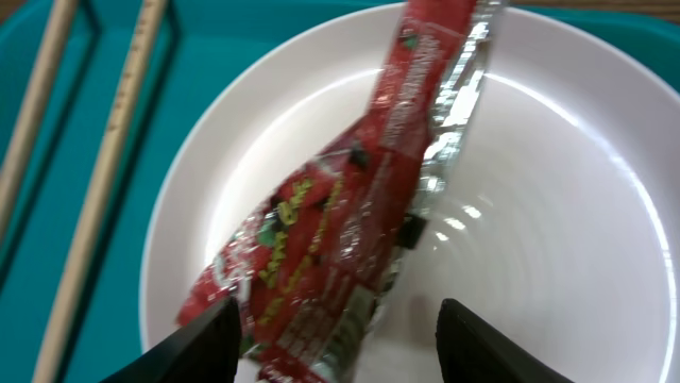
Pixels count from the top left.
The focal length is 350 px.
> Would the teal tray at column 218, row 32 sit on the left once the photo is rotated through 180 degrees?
no
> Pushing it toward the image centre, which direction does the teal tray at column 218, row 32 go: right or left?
right
